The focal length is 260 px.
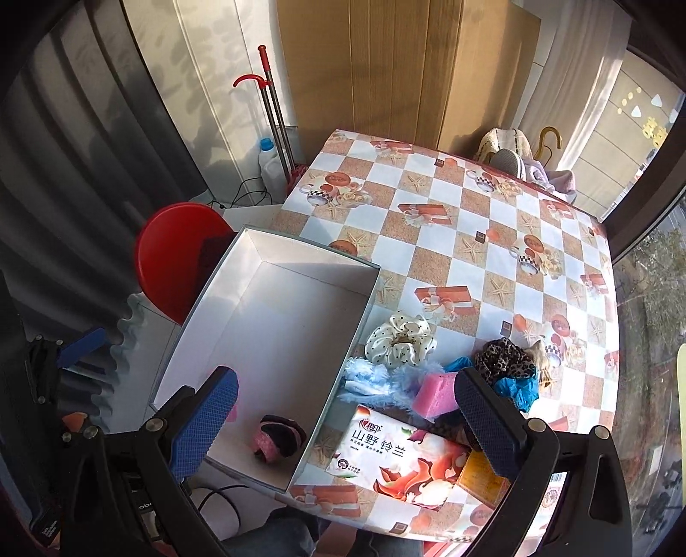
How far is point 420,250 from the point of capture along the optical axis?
0.432 meters

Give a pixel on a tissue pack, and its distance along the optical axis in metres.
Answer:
[399, 459], 0.250 metres

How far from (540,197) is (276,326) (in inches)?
25.13

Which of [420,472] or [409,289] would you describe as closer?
[420,472]

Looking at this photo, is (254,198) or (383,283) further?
(254,198)

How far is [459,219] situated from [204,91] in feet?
2.988

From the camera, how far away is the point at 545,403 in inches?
12.34

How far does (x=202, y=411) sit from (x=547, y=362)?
42.9 centimetres

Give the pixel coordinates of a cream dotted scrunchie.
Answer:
[401, 341]

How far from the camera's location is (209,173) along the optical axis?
104.9cm

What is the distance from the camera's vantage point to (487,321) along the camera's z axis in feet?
1.241

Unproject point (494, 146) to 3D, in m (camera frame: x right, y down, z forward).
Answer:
(0.416, -0.410, 0.570)

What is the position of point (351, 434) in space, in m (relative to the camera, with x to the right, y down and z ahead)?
(0.007, 0.159, 0.267)

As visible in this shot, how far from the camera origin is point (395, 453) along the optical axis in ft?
0.832

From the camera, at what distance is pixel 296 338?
0.377 m

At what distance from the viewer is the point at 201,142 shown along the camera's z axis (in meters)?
0.860

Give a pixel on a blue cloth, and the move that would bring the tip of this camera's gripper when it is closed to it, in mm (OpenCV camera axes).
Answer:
[519, 388], offset (231, 91, 153)

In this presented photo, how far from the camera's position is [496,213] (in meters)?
0.464

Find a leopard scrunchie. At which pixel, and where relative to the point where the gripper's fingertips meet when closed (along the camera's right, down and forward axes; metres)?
(502,360), offset (0.214, 0.057, 0.182)

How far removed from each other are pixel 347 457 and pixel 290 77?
110.3 centimetres

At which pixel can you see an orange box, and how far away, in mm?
(485,476), 217 mm
